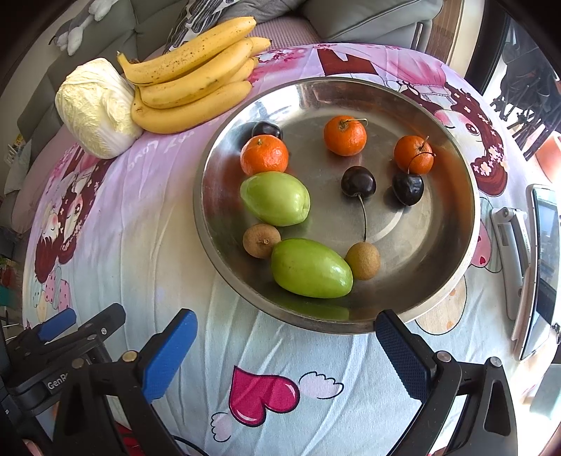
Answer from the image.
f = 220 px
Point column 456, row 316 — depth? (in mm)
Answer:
around 120 millimetres
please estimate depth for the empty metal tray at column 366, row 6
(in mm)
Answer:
I don't see the empty metal tray anywhere in the frame.
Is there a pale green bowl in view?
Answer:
no
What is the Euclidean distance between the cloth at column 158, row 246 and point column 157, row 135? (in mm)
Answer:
around 171 millimetres
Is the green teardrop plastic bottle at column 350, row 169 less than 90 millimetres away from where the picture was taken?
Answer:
I'd need a view that shows the green teardrop plastic bottle, and this one doesn't.
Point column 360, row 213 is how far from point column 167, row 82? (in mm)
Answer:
around 271 millimetres
